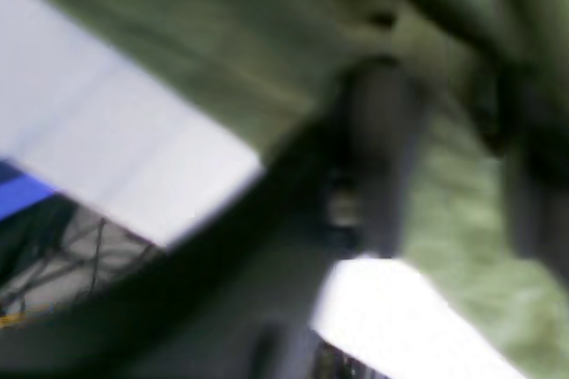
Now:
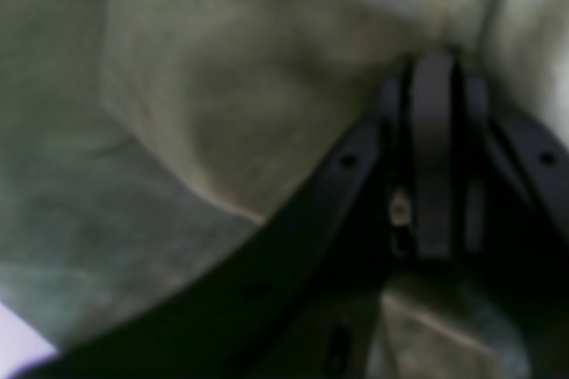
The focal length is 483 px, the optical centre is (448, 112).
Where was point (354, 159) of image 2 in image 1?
on the gripper
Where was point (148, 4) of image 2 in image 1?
out of view
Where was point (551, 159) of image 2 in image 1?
on the gripper
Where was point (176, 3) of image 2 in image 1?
out of view
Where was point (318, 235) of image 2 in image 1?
on the gripper
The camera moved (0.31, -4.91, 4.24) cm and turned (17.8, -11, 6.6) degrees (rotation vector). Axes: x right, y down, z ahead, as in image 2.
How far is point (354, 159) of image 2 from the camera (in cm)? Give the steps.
Same point in image 1: it moves with the camera, so can't triangulate
Depth ≈ 8.4 cm
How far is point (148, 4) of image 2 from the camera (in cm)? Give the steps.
Same point in image 1: out of view, so can't triangulate
Depth ≈ 11.2 cm
